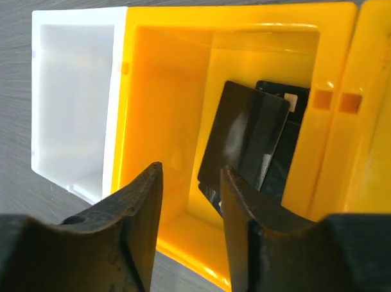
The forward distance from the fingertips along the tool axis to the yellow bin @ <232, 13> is 4.8 cm.
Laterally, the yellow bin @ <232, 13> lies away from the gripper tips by 2.0 cm to the right.
